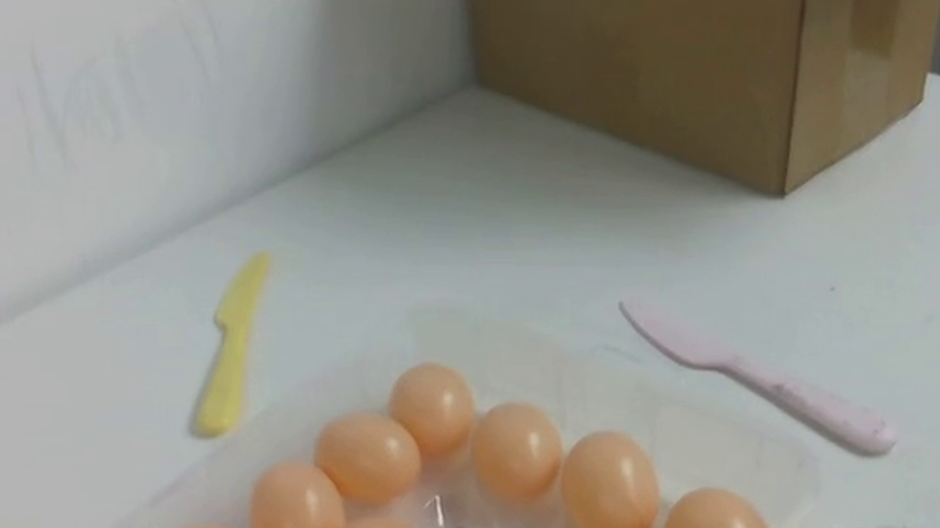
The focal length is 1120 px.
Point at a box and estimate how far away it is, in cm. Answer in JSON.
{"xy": [747, 54], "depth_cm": 69.4}
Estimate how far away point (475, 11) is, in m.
0.89
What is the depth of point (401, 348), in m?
0.61
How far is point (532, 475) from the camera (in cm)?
52.1
